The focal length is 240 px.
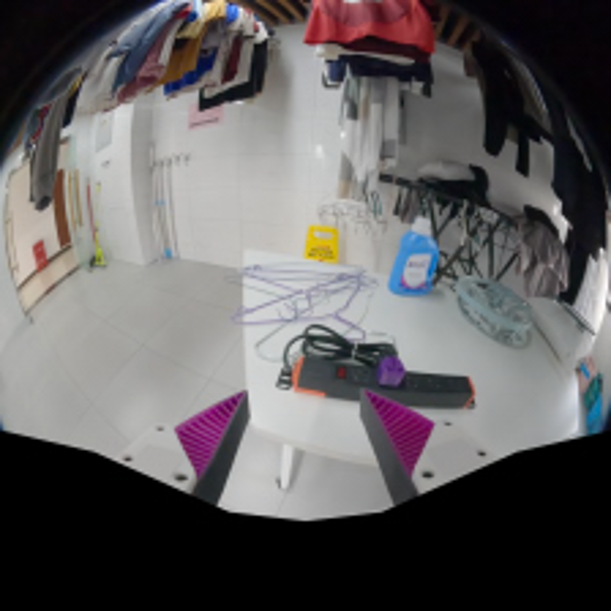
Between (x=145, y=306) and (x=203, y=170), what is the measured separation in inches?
51.20

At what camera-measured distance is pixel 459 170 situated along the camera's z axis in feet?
3.428

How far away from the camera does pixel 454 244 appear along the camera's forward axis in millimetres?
1539

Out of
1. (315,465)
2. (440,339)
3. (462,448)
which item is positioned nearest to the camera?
(462,448)

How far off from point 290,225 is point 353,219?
850mm

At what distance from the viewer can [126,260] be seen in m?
2.307

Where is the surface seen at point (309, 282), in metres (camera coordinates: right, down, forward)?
(0.011, -0.064, 0.691)

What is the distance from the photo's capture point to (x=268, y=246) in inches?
79.86

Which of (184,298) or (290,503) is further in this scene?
(184,298)

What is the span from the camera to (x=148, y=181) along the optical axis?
73.92 inches

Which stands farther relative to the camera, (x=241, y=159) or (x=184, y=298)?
(x=184, y=298)

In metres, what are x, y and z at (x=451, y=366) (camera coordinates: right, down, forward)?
(0.315, 0.135, 0.434)

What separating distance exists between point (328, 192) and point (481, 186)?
110.9cm

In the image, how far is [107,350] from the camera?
1.252 metres

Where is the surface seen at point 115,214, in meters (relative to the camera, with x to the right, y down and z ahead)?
(-2.233, -1.062, 1.951)

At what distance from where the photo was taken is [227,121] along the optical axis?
4.719 ft

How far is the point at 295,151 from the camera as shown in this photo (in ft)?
4.961

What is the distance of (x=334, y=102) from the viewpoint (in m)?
1.219

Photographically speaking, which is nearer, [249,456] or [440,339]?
[440,339]

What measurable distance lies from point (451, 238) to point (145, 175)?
2952mm

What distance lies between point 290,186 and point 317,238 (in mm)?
488

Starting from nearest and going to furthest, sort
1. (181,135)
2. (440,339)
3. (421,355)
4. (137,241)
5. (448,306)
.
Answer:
(421,355), (440,339), (448,306), (181,135), (137,241)

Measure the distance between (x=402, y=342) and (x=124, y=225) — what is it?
2917mm
